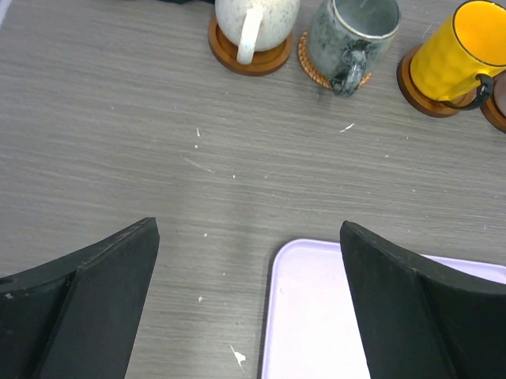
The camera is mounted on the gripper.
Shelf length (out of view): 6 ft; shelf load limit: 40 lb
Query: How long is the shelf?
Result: 6 ft
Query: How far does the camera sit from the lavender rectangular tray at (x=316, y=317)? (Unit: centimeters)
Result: 32.5
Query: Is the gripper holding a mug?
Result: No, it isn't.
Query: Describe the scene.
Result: Several mugs stand on round coasters along the far side of a grey wood-grain table. A pale lavender tray lies at the lower right, partly hidden by one of the two dark gripper fingers. The middle of the table is mostly bare, with a few white marks.
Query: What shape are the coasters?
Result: Round
